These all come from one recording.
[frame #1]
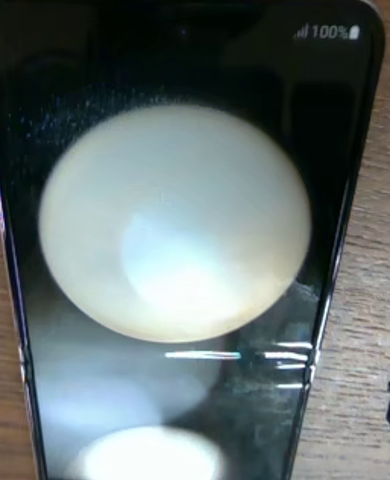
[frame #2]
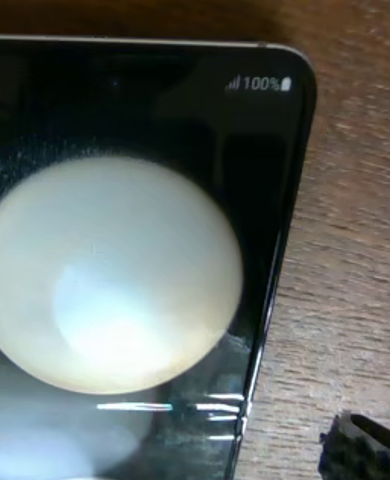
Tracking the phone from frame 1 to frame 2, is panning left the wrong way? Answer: no
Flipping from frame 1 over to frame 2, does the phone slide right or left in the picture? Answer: left
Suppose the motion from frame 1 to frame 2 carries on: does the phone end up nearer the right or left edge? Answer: left
